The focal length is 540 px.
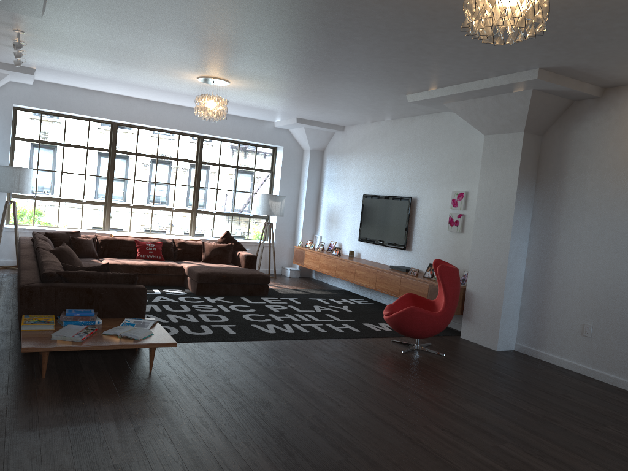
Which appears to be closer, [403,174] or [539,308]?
[539,308]

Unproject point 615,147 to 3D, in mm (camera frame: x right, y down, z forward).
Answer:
(3069, -896, 5538)

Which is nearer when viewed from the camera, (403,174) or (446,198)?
(446,198)

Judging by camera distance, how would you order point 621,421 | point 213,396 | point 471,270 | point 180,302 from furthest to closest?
point 180,302 > point 471,270 > point 621,421 > point 213,396

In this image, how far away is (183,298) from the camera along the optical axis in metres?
7.50

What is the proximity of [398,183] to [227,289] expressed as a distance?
124 inches

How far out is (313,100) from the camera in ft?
26.3

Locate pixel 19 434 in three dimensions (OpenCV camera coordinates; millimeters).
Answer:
(-1684, 1139, 3114)

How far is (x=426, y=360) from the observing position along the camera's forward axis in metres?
5.61

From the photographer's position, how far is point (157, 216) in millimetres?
10132

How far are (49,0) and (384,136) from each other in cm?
561

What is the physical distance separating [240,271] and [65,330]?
406 cm

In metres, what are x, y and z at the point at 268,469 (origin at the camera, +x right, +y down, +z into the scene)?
(-0.25, 1.29, 3.01)

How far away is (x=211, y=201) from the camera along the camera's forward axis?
34.6 feet

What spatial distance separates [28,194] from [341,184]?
5.25 metres

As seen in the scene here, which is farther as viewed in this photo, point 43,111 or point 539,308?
point 43,111

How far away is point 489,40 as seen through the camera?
117 inches

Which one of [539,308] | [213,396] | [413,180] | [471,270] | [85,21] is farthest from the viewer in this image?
[413,180]

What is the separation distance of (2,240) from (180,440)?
6.91 m

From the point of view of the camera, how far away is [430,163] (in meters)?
8.03

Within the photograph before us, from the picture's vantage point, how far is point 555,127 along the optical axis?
243 inches

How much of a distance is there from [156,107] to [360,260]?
4.48 m

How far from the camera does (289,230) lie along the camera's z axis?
11.0 metres
